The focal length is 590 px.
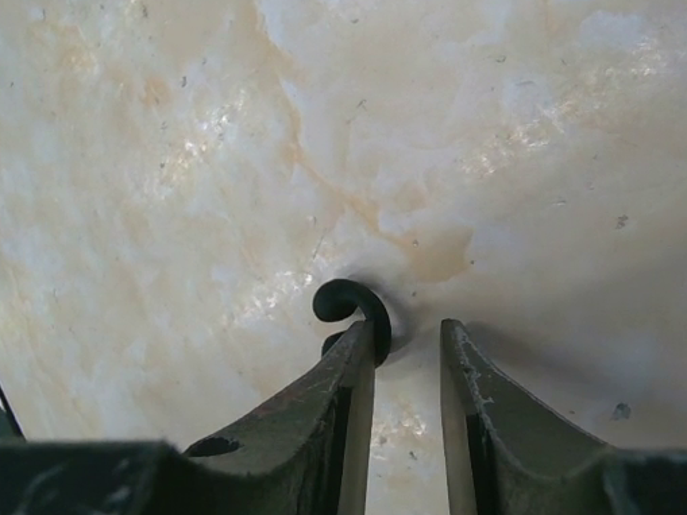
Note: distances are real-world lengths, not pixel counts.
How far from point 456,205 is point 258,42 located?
2.96 inches

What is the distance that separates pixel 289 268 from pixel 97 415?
0.485 feet

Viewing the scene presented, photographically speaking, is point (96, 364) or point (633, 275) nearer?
point (633, 275)

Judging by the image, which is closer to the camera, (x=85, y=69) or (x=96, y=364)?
(x=85, y=69)

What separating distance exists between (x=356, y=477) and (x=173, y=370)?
0.130m

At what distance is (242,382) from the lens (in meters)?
0.207

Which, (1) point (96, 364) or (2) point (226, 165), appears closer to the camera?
(2) point (226, 165)

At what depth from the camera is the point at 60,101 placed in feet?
0.772

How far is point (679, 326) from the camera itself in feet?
0.375

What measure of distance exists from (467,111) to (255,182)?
73 millimetres

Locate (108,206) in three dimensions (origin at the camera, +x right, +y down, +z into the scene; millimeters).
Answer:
(-87, -19, 231)

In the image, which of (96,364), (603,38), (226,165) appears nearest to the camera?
(603,38)

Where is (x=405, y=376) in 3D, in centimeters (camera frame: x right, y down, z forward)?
(1.8, 3.3, 16.3)

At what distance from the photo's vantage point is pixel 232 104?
180 mm

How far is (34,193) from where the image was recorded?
0.262 metres

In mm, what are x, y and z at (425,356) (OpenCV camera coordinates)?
(23, 27, 157)

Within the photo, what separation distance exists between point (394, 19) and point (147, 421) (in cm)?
19.0

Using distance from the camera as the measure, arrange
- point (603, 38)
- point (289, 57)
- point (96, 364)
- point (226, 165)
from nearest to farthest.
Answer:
point (603, 38) → point (289, 57) → point (226, 165) → point (96, 364)

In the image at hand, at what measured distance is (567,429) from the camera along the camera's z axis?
7.8cm

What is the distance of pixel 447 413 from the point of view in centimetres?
14.3

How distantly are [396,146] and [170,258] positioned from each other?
104mm

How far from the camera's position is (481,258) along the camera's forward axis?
14.0cm

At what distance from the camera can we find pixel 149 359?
9.43 inches
